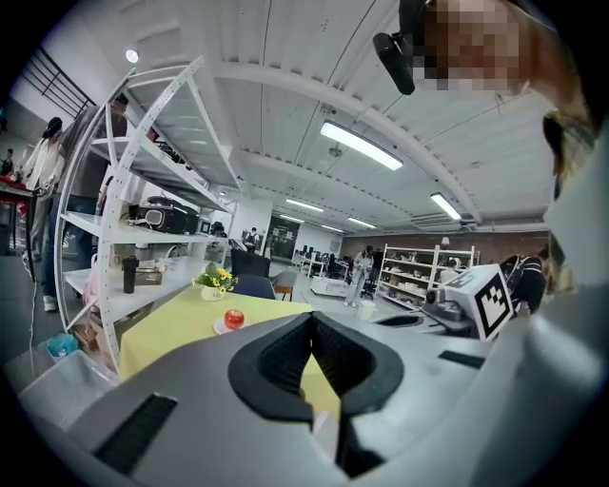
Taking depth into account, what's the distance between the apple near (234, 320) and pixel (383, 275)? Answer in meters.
around 5.37 m

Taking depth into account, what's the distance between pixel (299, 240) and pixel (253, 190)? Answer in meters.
around 2.37 m

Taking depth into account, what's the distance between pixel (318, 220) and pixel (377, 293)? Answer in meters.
around 3.36 m

